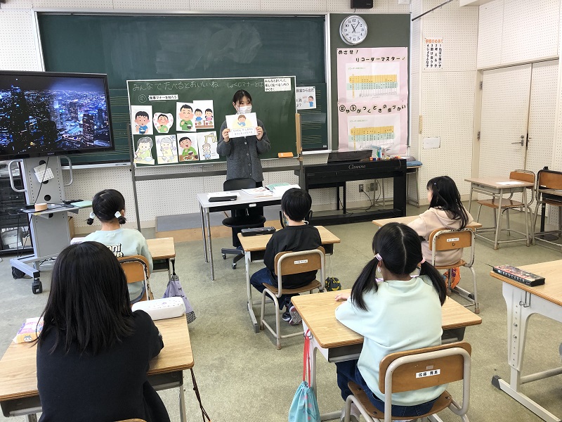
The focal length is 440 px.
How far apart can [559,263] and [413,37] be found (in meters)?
5.14

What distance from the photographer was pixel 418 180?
6.90 metres

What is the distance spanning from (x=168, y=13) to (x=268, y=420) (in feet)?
16.7

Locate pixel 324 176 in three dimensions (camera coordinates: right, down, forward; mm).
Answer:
(588, -466, 5840)

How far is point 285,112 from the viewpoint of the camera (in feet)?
19.6

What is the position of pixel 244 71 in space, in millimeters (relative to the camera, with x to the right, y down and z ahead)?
(-493, -1899, 5941)

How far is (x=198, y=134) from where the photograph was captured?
5738 mm

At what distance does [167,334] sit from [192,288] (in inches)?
93.4

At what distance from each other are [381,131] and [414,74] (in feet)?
3.27

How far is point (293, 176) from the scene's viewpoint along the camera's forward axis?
6578 millimetres

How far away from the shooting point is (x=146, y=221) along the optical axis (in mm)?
6105

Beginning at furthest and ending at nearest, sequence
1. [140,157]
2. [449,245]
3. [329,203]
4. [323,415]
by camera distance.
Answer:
[329,203]
[140,157]
[449,245]
[323,415]

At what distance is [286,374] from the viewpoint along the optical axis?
8.50ft

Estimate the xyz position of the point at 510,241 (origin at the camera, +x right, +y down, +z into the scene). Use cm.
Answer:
(260, 35, 495)

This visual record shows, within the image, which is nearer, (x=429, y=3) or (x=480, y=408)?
(x=480, y=408)

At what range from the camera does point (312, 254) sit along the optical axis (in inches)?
107

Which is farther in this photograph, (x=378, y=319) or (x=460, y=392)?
(x=460, y=392)

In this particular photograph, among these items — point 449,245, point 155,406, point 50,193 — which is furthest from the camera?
point 50,193

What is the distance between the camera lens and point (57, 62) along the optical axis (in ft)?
17.7

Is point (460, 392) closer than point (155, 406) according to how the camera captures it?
No

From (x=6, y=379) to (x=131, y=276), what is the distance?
42.1 inches

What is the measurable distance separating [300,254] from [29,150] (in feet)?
10.2

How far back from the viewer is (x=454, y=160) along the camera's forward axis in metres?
7.04
